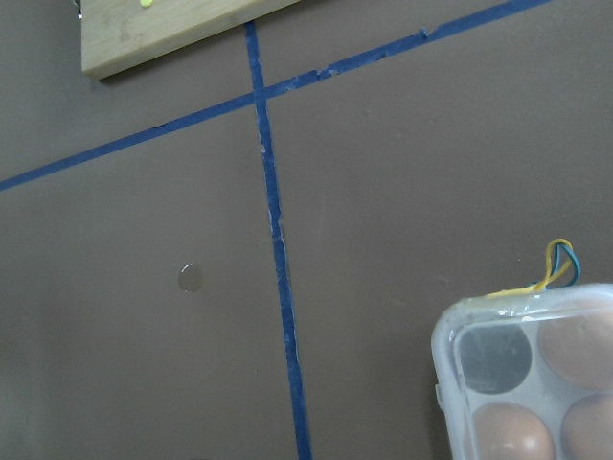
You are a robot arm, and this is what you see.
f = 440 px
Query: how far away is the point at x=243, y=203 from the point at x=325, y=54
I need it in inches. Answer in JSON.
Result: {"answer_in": 5.0}
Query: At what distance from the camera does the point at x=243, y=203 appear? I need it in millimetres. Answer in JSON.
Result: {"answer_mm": 338}
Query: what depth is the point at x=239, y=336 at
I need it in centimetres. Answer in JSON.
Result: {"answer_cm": 32.2}
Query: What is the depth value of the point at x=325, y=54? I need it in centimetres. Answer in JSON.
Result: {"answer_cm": 33.2}
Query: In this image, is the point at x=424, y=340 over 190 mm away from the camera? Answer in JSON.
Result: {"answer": true}
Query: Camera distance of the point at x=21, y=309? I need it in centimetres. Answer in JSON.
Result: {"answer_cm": 40.4}
